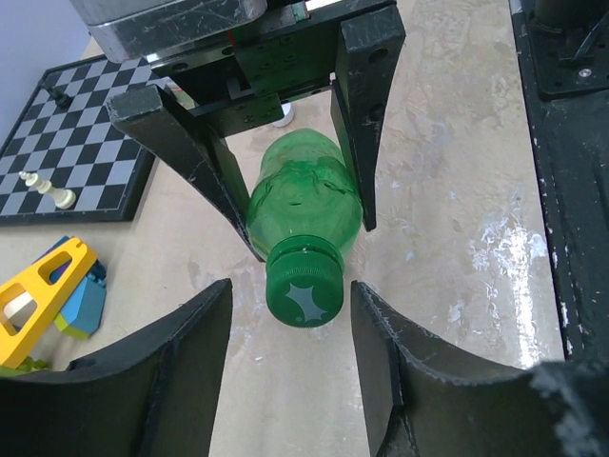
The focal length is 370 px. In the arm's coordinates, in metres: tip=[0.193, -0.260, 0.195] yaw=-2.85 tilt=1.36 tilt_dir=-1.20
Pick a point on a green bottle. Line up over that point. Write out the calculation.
Green bottle: at (305, 205)
Spot straight below the gripper: (290, 292)
Gap right in the picture ≈ 0.005 m
Gap up in the picture ≈ 0.042 m
Picture right, in the arm's axes = (cos(yaw), sin(yaw)) = (cos(-2.85), sin(-2.85)) = (-0.958, -0.287)
Picture up, in the arm's axes = (-sin(yaw), cos(yaw)) = (0.287, -0.958)
Move = gap right × picture right + gap up × picture up = 0.005 × (-0.958, -0.287) + 0.042 × (0.287, -0.958) = (0.007, -0.042) m
Target = tip + move = (0.193, -0.260) + (0.007, -0.042) = (0.200, -0.302) m
Length of the move = √(0.007² + (-0.042)²) = 0.043 m
Lined up already (within 0.02 m)? 0.043 ≥ 0.02, so no
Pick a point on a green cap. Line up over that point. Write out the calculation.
Green cap: at (305, 266)
Spot straight below the gripper: (290, 292)
Gap right in the picture ≈ 0.011 m
Gap up in the picture ≈ 0.005 m
Picture right, in the arm's axes = (cos(yaw), sin(yaw)) = (cos(-2.85), sin(-2.85)) = (-0.958, -0.287)
Picture up, in the arm's axes = (-sin(yaw), cos(yaw)) = (0.287, -0.958)
Move = gap right × picture right + gap up × picture up = 0.011 × (-0.958, -0.287) + 0.005 × (0.287, -0.958) = (-0.009, -0.008) m
Target = tip + move = (0.193, -0.260) + (-0.009, -0.008) = (0.184, -0.268) m
Length of the move = √((-0.009)² + (-0.008)²) = 0.012 m
Lined up already (within 0.02 m)? 0.012 < 0.02, so yes
